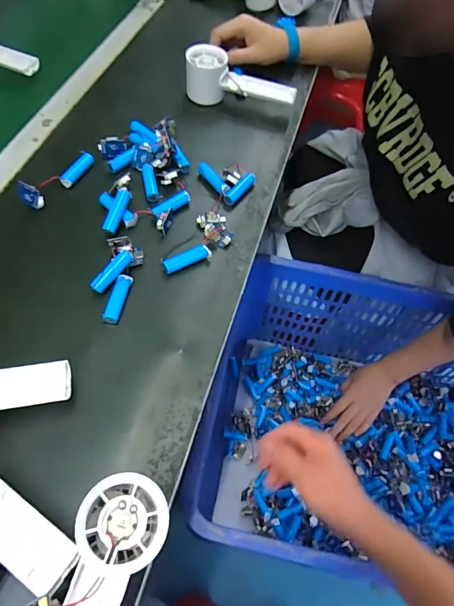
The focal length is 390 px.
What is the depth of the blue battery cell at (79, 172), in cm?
48.1
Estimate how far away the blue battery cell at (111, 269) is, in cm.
40.2
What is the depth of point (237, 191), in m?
0.477
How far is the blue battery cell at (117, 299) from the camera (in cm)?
39.4
